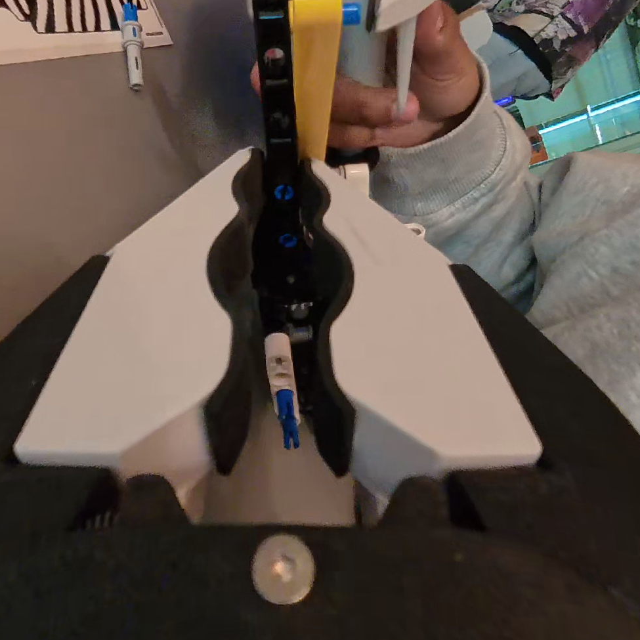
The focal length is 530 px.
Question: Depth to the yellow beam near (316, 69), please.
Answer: ~11.2 centimetres

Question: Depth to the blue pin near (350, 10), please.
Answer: ~10.8 centimetres

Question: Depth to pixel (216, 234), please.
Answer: ~9.9 centimetres

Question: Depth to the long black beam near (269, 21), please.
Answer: ~10.6 centimetres

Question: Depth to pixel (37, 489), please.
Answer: ~6.4 centimetres

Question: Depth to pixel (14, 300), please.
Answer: ~11.6 centimetres

